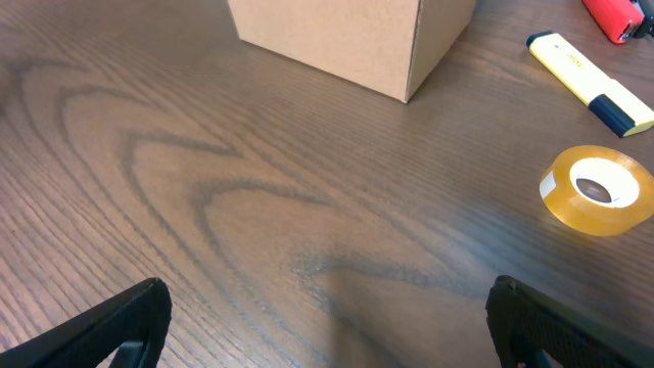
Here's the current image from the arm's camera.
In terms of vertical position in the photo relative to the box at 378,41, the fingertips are further down.
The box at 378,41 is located 8.1 inches from the end effector's fingertips.
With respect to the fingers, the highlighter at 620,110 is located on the right.
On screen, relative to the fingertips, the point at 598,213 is higher.
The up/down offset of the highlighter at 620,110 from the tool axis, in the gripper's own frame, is 0.8 inches up.
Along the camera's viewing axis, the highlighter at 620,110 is 9.1 inches out.
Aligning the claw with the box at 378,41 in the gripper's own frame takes 1.5 inches right and 2.5 inches up.
